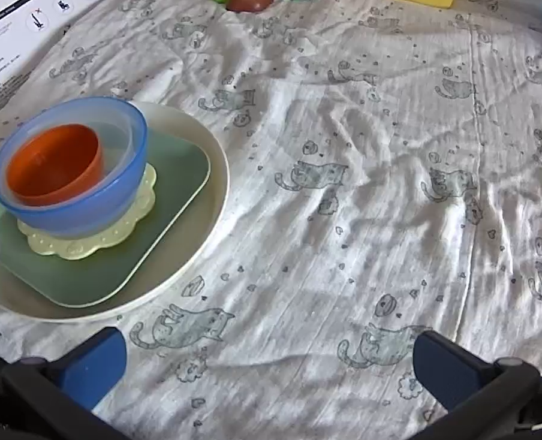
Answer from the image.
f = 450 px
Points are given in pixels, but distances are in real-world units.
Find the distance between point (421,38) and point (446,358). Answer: 15.9 inches
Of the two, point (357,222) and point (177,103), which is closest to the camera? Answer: point (357,222)
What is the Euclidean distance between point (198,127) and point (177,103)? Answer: 2.4 inches
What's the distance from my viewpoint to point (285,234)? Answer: 10.7 inches
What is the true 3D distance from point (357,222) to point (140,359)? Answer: 6.1 inches
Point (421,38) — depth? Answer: 16.6 inches
